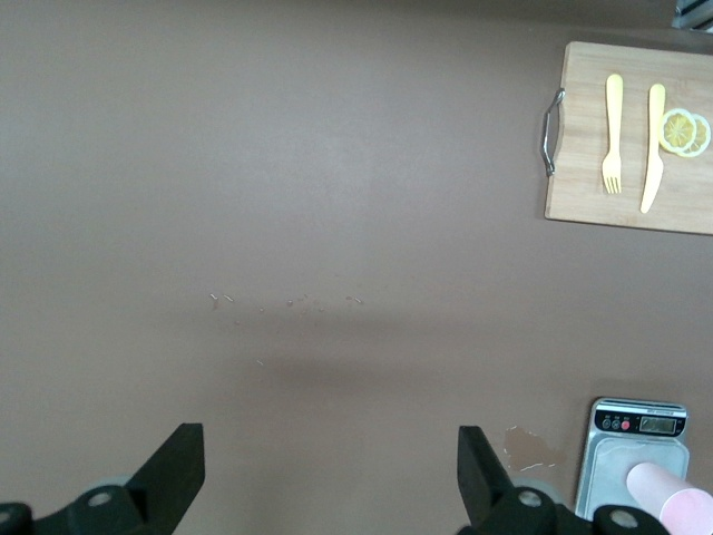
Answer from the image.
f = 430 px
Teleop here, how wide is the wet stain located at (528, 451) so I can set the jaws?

The wet stain located at (528, 451): about 57mm.

